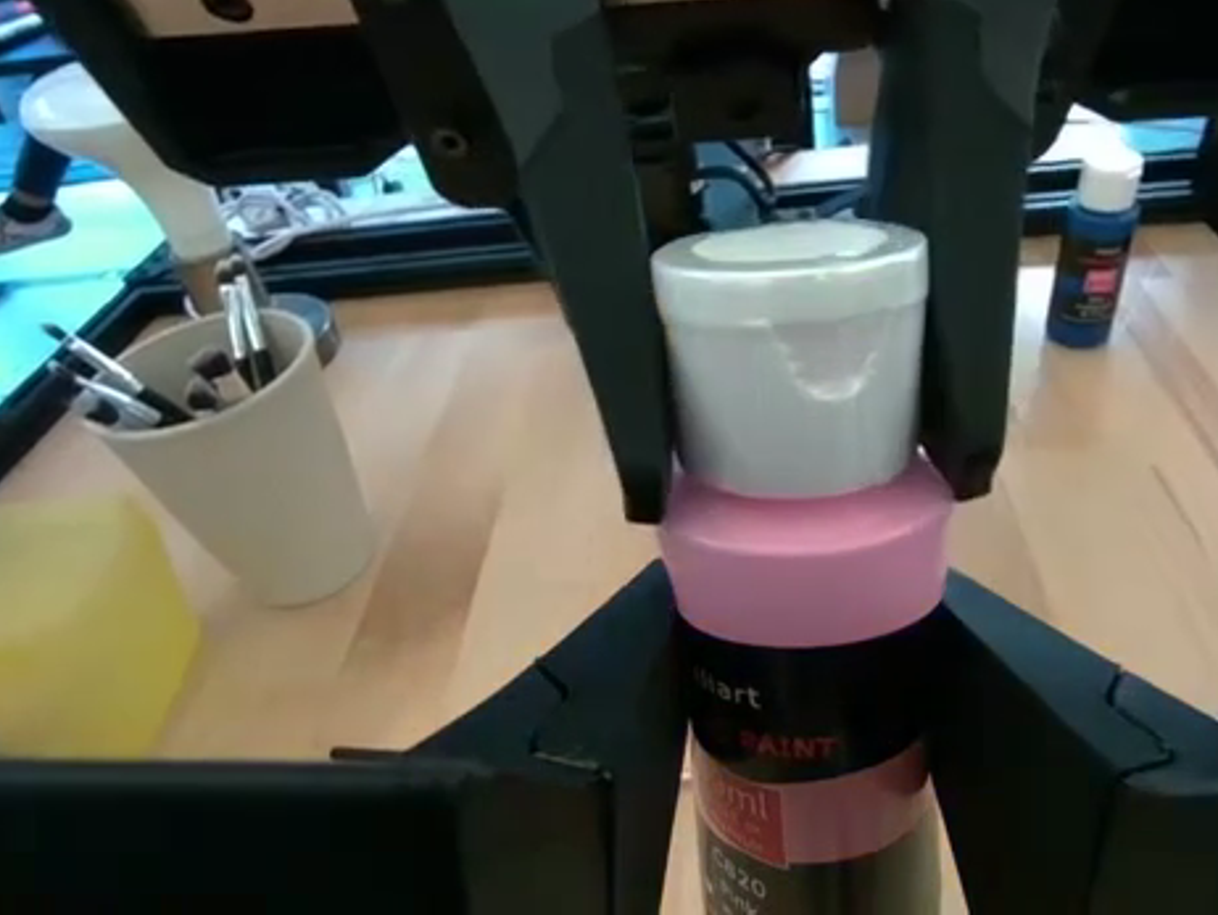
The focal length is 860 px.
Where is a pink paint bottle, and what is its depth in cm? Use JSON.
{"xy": [805, 520], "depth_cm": 7.9}
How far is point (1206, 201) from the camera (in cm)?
54.1
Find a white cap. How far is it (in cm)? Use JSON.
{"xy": [1111, 167], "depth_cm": 39.6}
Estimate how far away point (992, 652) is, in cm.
7.8
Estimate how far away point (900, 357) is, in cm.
7.9
